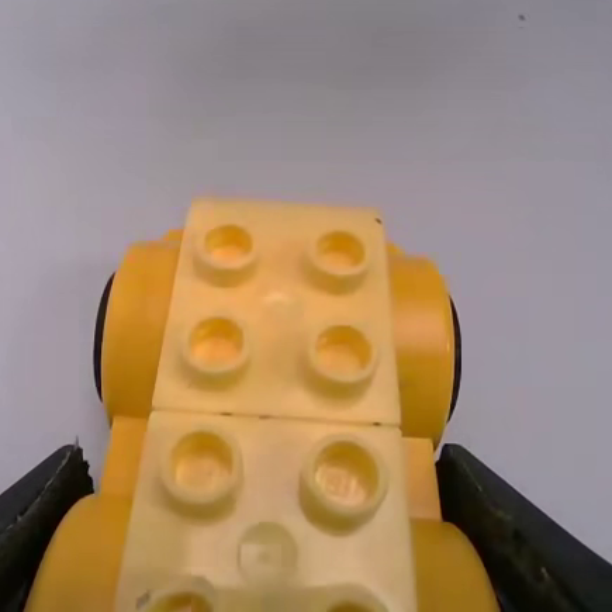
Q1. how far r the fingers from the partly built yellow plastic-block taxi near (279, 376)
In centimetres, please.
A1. 3.1 cm

